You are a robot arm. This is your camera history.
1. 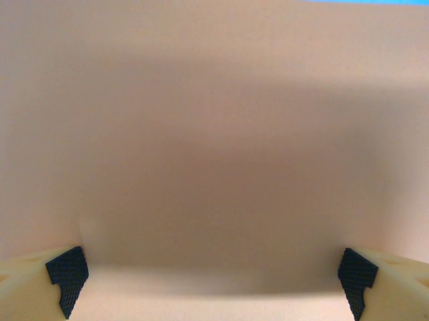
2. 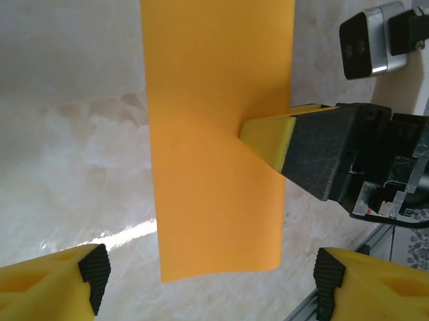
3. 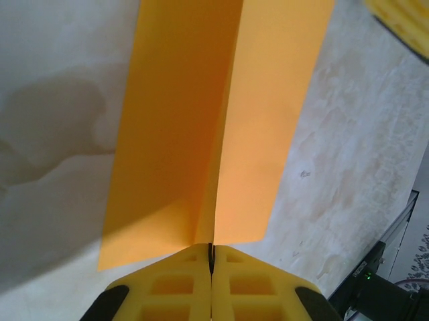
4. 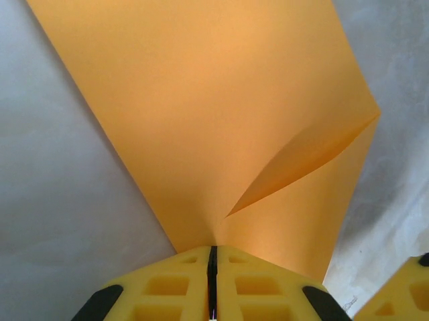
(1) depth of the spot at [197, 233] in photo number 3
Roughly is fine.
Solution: Looks like 0.12 m.
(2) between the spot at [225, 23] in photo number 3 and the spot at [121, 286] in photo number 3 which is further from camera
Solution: That would be the spot at [225, 23] in photo number 3.
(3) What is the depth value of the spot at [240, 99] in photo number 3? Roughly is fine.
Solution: Estimated at 0.12 m.
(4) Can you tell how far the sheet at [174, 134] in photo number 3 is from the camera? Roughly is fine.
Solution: Roughly 0.10 m.
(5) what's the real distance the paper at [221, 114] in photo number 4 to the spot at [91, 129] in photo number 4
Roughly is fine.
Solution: approx 0.04 m
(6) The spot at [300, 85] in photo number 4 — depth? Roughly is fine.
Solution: Close to 0.10 m.
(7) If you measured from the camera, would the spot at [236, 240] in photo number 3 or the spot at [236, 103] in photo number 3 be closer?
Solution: Going with the spot at [236, 103] in photo number 3.
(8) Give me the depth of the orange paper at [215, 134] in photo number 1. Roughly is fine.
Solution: Maybe 0.08 m.
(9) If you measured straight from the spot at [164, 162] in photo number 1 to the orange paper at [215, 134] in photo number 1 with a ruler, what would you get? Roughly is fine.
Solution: 0.02 m
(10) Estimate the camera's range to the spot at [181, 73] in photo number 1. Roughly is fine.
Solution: Roughly 0.08 m.
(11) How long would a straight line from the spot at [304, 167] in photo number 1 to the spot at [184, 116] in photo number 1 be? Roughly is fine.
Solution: It comes to 0.04 m.
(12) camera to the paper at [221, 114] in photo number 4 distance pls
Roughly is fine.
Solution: It's roughly 0.09 m from the lens.
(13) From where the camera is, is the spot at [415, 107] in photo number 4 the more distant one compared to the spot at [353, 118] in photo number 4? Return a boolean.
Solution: True
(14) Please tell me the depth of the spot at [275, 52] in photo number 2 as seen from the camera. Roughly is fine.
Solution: 0.18 m or so.
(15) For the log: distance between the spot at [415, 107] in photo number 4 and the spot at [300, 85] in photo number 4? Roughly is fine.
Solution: They're about 0.09 m apart.
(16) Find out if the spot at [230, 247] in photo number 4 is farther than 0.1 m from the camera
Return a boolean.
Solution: False
